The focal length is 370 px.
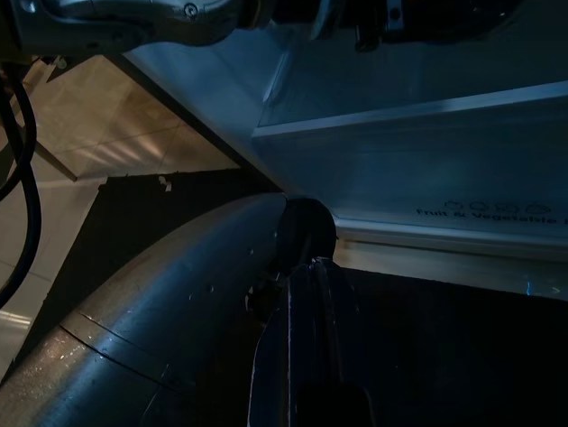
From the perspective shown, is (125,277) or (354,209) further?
(354,209)

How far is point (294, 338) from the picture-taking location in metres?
0.074

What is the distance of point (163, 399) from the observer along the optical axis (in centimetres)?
24.2

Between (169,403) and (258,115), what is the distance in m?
0.344

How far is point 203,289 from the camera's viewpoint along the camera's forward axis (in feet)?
0.918

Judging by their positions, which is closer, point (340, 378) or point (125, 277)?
point (340, 378)

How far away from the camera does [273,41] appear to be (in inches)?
18.93

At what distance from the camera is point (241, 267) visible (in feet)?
1.033

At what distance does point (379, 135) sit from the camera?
0.378 meters

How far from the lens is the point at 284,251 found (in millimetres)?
374

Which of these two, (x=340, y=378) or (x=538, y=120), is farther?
(x=538, y=120)

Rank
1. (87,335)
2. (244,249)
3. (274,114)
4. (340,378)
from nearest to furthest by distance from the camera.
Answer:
(340,378), (87,335), (244,249), (274,114)

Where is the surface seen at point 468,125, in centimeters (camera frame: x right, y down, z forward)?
(16.4, -7.9, 32.3)

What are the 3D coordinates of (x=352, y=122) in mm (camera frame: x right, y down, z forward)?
(70, -94, 373)

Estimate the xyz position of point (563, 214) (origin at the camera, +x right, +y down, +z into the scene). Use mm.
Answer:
(320, 1, 415)

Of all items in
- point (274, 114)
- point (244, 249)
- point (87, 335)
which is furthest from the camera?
point (274, 114)

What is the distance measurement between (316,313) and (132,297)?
0.682ft

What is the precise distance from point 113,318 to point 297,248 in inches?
7.80

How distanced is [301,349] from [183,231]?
0.849ft

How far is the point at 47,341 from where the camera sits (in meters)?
0.235

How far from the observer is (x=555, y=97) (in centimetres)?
26.9

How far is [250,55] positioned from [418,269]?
46.5cm

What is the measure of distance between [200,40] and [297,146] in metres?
0.264
